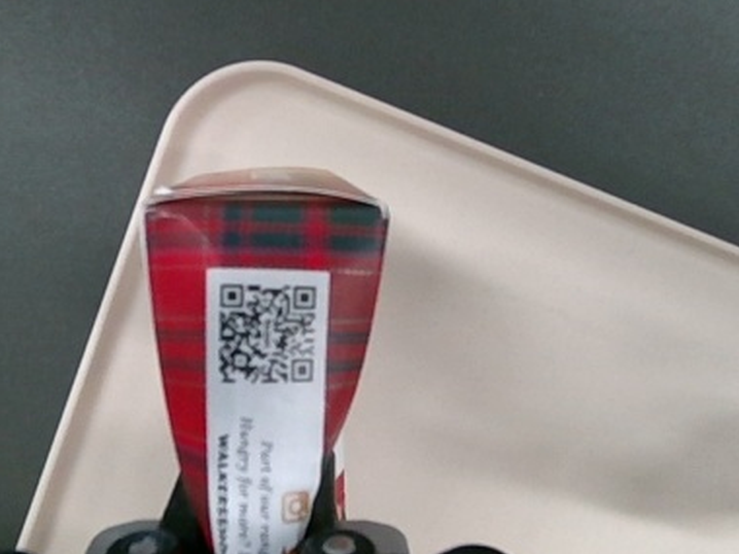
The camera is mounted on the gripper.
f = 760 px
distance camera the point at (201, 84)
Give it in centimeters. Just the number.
24.5

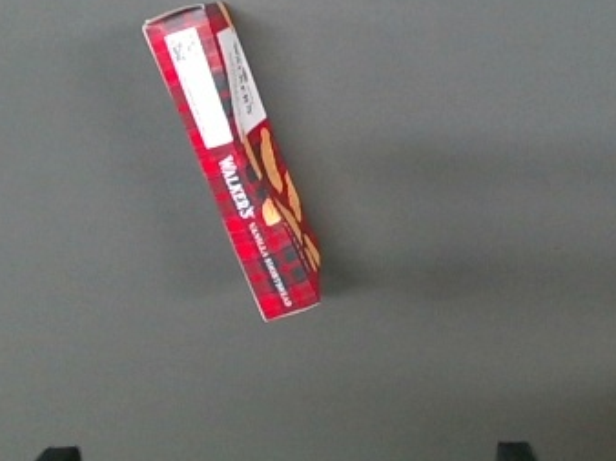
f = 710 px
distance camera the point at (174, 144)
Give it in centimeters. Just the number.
55.7

